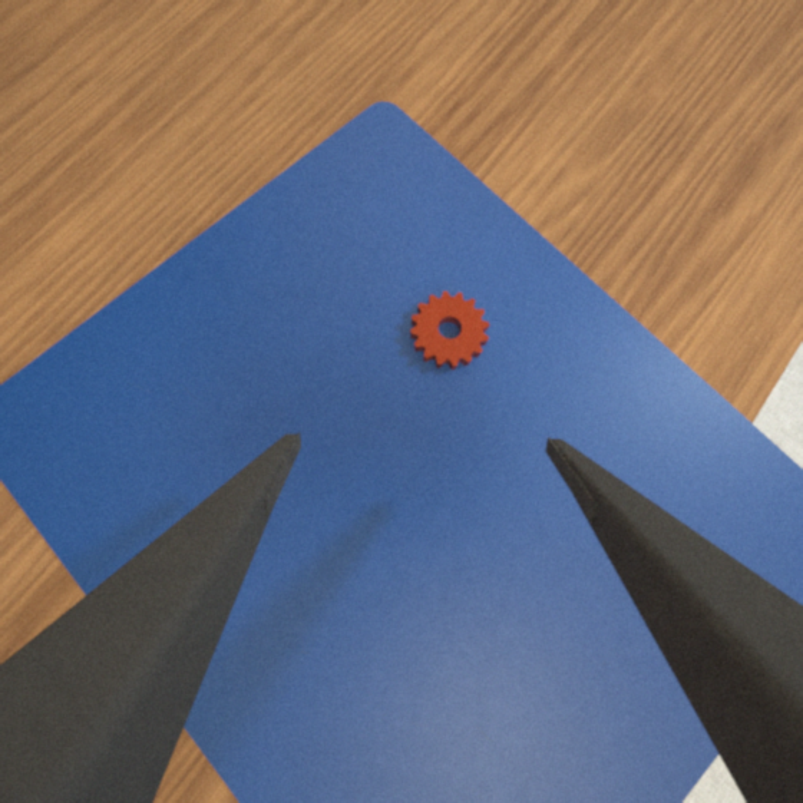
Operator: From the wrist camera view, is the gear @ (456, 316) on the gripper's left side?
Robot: no
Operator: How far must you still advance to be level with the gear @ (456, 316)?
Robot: roughly 0.082 m
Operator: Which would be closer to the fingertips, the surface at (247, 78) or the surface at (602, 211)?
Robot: the surface at (602, 211)
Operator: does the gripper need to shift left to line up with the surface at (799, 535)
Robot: no
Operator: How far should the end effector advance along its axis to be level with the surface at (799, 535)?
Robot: roughly 0.027 m
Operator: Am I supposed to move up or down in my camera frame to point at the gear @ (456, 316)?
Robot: up
